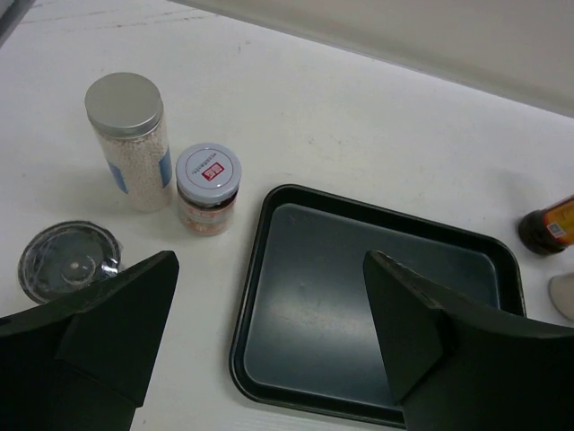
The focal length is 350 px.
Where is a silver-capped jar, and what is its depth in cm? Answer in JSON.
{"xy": [124, 105], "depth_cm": 27.5}
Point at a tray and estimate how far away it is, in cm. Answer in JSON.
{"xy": [306, 354], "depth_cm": 37.0}
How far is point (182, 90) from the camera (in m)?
0.482
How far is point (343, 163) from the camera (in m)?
0.487
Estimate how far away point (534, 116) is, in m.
0.627
